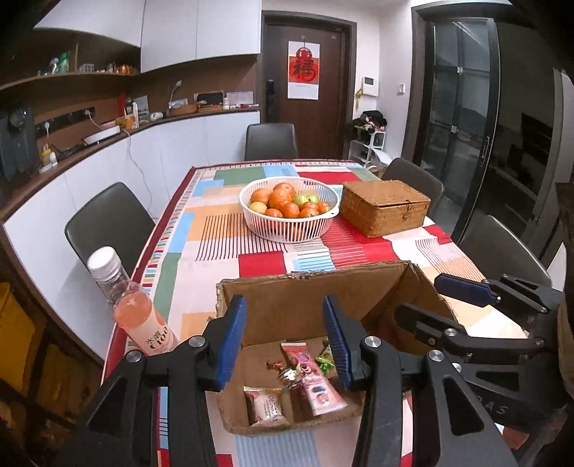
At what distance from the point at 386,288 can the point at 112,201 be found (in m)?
0.861

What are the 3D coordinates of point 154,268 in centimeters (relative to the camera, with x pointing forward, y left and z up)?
(42.3, 28.5, -5.2)

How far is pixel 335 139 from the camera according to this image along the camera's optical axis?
2291mm

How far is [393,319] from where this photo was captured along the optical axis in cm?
28.6

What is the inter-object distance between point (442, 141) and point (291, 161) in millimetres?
1302

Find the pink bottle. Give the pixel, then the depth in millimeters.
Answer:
[140,316], 218 millimeters

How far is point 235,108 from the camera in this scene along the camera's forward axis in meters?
1.612

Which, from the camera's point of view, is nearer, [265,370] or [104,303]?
[265,370]

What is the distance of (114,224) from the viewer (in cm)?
60.3

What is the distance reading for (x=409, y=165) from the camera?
0.812 m

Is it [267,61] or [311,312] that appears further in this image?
[267,61]

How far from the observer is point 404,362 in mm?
69

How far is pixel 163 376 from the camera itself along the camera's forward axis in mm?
63

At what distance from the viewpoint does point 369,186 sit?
0.585 meters

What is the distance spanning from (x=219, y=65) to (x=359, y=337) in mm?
2242

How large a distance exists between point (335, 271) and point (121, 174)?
1364mm

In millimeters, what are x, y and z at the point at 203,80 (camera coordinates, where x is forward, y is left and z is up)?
(1508, 745, 1496)
